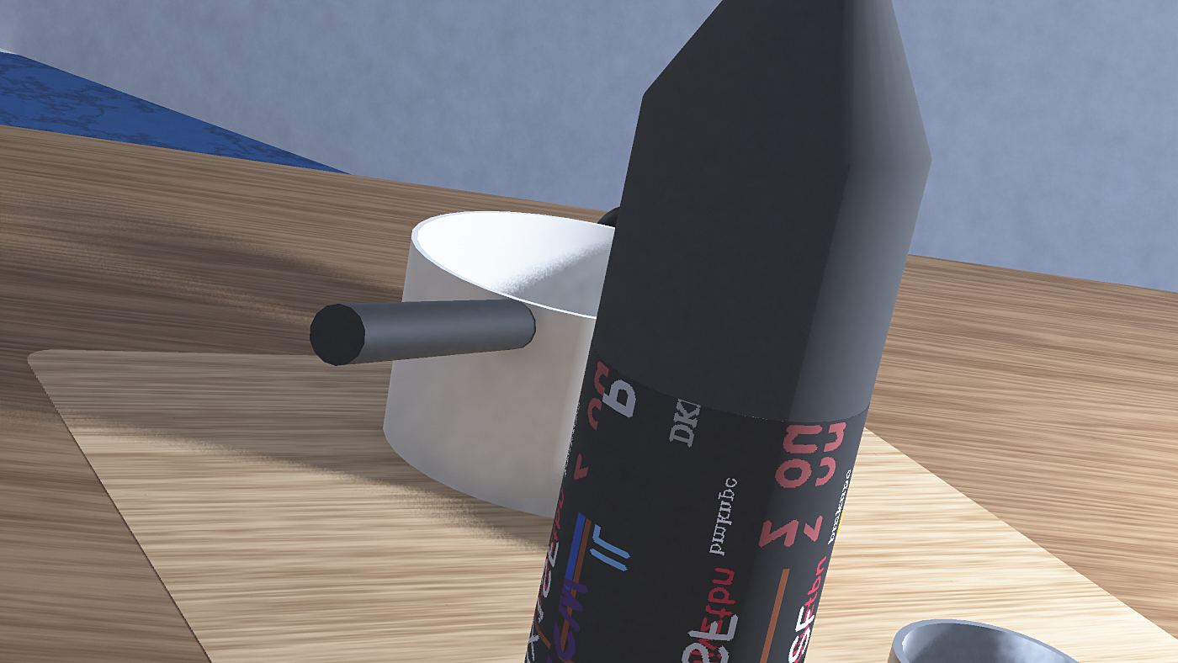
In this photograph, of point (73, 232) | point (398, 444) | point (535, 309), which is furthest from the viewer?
point (73, 232)

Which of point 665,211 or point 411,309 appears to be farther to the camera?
point 411,309

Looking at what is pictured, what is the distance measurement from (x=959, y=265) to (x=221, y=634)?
0.92 metres

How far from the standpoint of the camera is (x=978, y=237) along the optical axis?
378.1 centimetres

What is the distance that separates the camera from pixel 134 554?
0.75m

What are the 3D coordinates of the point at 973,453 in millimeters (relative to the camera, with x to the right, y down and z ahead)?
(211, 67, 1074)

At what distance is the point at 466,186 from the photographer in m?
4.40

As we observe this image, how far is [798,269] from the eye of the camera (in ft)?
1.81

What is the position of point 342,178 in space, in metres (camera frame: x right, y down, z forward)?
(-0.174, -0.108, 1.380)

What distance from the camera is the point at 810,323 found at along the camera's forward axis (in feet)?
1.83

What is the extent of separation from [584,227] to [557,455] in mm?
176

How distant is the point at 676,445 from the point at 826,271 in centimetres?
6.7

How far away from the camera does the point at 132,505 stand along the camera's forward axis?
0.80 meters

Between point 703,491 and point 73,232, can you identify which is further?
point 73,232

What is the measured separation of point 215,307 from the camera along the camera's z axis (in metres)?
1.05

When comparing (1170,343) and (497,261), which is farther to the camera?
(1170,343)

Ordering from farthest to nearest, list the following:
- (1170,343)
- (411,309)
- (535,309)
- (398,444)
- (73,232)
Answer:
(1170,343) → (73,232) → (398,444) → (535,309) → (411,309)

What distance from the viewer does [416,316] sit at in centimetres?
72.9

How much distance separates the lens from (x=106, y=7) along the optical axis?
4.89 m

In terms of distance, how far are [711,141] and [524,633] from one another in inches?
10.75

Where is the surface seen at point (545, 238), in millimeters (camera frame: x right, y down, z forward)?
(-22, -47, 997)

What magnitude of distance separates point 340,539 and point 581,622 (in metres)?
0.23

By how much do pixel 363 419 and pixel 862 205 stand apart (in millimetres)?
436
